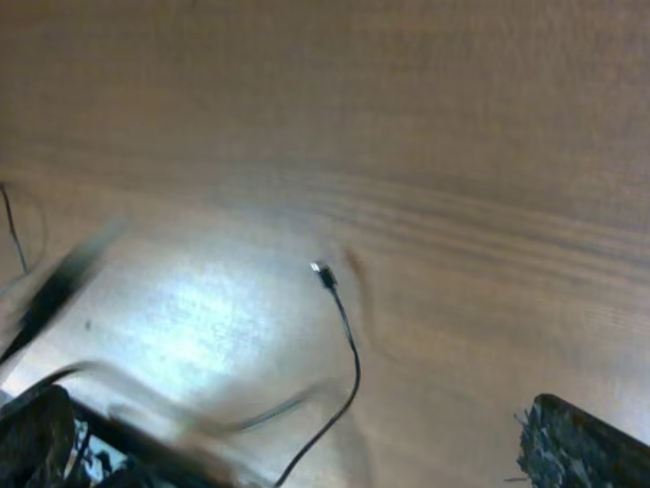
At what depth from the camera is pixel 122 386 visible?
554mm

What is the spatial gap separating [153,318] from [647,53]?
0.468 m

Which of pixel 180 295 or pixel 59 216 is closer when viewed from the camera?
pixel 180 295

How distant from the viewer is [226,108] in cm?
38.7

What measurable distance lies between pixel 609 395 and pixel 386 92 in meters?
0.240

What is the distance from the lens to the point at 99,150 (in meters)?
0.476

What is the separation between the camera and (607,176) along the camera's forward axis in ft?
0.887

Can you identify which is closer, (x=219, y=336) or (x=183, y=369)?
(x=219, y=336)

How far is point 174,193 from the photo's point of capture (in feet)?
1.437

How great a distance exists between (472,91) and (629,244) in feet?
0.418

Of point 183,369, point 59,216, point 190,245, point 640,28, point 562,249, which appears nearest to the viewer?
point 640,28

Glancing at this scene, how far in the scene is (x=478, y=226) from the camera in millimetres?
311

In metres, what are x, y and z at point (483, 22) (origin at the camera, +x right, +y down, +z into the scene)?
(0.095, -0.133, 0.282)

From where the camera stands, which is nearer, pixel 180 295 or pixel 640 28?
pixel 640 28

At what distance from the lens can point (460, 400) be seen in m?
0.346

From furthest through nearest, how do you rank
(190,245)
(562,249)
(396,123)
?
(190,245), (396,123), (562,249)

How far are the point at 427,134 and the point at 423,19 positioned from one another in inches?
2.83

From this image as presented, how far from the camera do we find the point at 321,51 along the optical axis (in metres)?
0.335

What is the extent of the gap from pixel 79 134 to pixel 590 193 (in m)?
0.475

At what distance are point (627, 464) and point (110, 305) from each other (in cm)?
54.7

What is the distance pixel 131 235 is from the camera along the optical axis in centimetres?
48.2

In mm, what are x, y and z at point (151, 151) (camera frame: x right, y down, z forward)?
(-167, -89, 441)

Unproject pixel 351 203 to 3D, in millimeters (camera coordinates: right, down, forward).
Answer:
(19, -30, 352)
